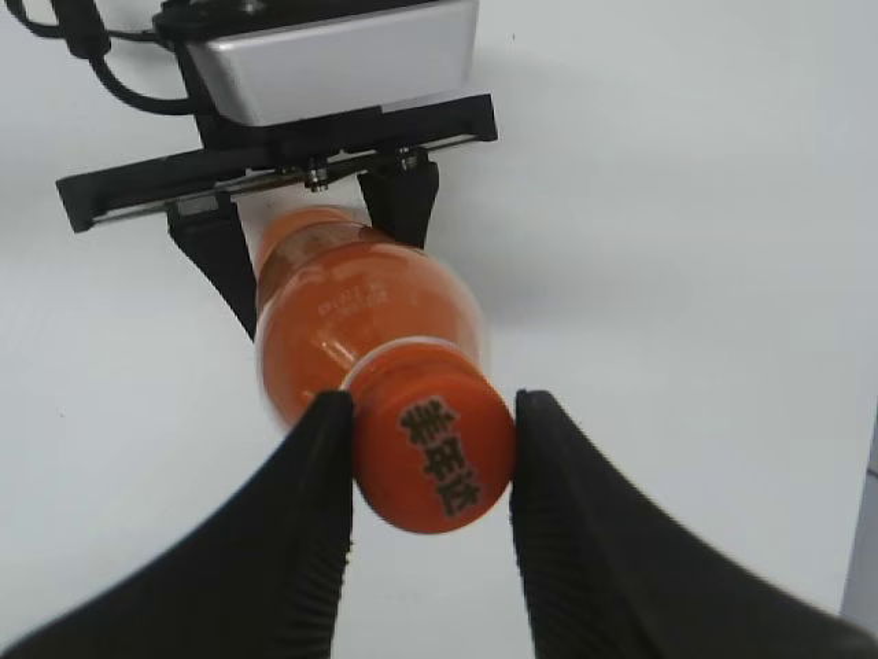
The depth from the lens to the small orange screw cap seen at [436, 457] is 10.5 cm.
